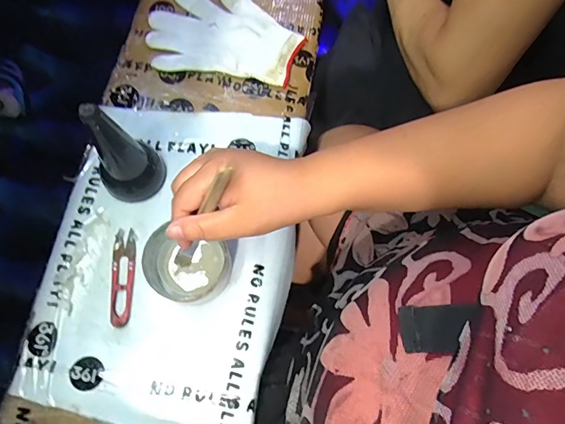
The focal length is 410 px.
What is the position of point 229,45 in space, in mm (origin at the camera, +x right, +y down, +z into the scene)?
(-69, -217, 532)

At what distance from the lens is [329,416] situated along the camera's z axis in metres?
0.295

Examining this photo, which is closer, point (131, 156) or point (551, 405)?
point (551, 405)

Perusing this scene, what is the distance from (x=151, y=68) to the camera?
1.720ft

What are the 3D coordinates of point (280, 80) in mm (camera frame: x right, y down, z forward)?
(-3, -170, 526)

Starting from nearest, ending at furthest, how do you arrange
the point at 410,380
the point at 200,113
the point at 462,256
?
the point at 410,380, the point at 462,256, the point at 200,113

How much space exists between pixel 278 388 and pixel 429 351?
23.5 cm

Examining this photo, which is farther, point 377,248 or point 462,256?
point 377,248

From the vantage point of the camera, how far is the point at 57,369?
16.12 inches

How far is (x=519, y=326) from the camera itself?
194mm

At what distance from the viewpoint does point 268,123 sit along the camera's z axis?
1.680ft

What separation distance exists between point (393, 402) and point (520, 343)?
10.3 cm

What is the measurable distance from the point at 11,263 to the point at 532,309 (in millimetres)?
539

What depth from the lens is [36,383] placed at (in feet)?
1.325

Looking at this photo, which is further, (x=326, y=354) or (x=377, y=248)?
(x=377, y=248)

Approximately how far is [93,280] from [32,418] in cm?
14.0

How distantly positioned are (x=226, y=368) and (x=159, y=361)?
70mm

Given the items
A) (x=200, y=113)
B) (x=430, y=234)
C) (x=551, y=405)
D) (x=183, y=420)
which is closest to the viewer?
(x=551, y=405)

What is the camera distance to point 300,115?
0.519 m

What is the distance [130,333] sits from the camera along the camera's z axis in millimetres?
426

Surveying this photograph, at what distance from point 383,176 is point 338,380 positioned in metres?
0.156

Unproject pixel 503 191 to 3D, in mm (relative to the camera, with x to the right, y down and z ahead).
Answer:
(167, -15, 308)

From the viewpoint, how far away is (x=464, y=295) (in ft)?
0.910
